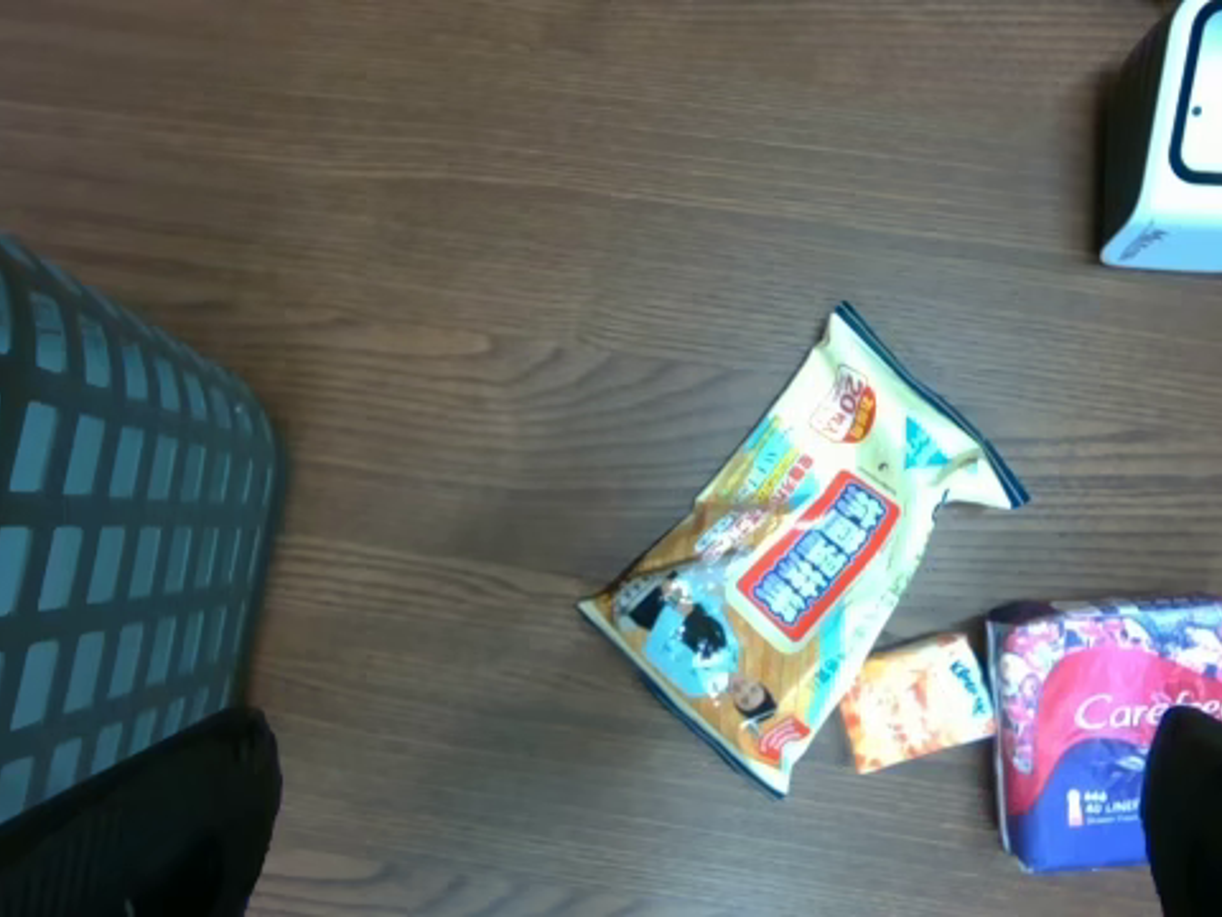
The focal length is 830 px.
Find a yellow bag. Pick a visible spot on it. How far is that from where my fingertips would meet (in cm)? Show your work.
Where the fingertips would meet: at (687, 753), depth ≈ 9.5 cm
Yellow bag: at (747, 612), depth ≈ 40.8 cm
Ahead = object depth - fingertip depth = 40.8 - 9.5 = 31.3 cm
Right of the fingertips ≈ 2.6 cm
Down from the fingertips ≈ 4.1 cm
Straight-line distance = sqrt(ahead^2 + right^2 + down^2) = sqrt(31.3^2 + 2.6^2 + 4.1^2) = 31.7 cm
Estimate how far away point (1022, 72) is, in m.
0.477
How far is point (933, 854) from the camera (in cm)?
43.5
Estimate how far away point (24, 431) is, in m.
0.234
